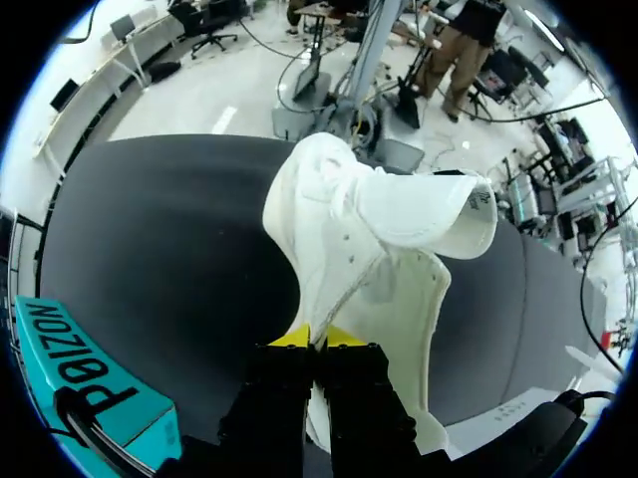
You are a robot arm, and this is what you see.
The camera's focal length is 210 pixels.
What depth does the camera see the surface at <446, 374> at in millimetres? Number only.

220

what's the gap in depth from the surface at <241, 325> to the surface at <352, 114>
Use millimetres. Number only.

684

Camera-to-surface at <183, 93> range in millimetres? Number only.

1265

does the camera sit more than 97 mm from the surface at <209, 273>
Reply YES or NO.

YES

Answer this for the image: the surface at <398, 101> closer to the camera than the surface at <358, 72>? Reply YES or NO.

NO

